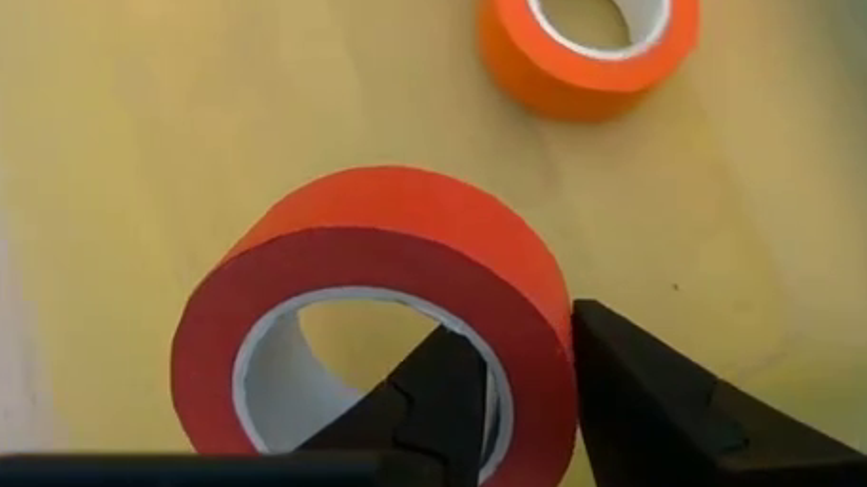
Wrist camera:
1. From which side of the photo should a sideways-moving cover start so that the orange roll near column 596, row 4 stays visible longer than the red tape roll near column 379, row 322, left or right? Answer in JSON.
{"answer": "left"}
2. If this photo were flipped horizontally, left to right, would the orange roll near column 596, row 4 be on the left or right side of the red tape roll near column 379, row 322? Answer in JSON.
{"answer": "left"}
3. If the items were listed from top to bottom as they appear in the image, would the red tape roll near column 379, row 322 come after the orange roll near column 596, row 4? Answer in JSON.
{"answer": "yes"}
